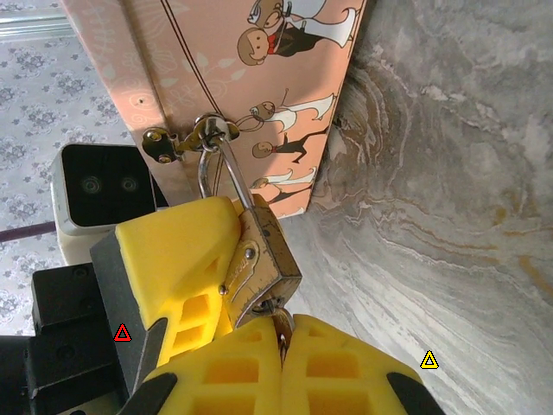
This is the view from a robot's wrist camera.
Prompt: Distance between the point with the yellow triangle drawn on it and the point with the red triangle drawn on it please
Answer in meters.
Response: 0.109

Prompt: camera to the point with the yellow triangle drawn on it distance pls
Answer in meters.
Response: 0.125

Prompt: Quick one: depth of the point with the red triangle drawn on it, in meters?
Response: 0.104

